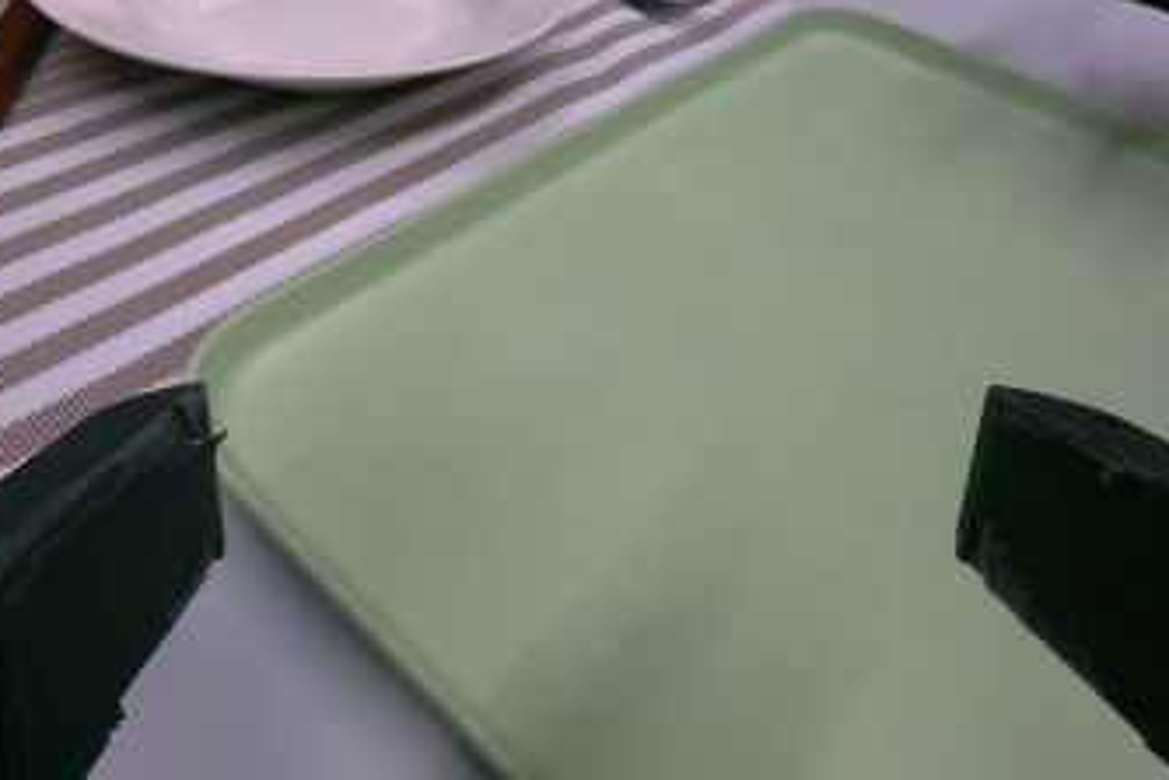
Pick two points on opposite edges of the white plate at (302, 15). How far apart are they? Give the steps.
Actual span ~ 17.6 cm
Opposite edges: (50, 15), (561, 15)
Span in pixels = 561 - 50 = 511 px
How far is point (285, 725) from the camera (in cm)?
14.6
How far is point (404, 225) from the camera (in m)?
0.23
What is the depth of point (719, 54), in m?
0.33
